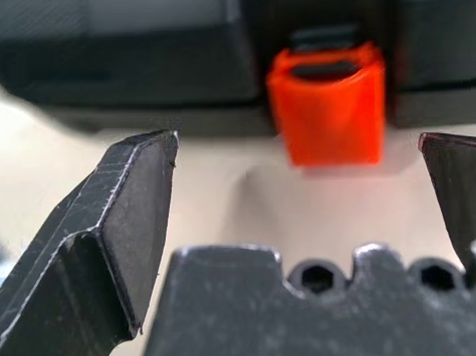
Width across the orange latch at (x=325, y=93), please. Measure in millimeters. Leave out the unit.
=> 29
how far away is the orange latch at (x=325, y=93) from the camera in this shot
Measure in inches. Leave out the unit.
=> 3.8
